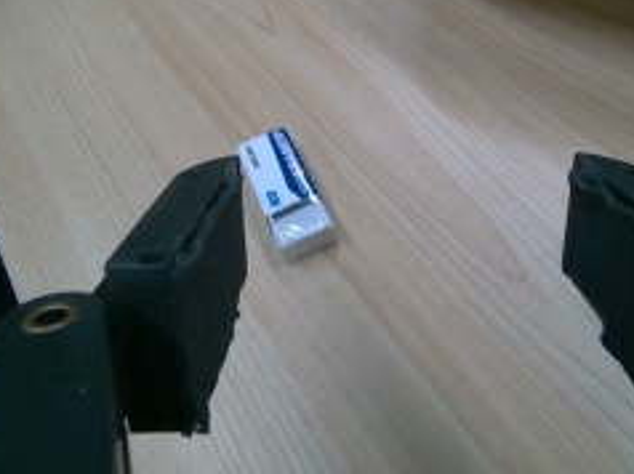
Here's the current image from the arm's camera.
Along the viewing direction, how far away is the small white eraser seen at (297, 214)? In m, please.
0.171
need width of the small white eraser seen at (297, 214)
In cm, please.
1.7
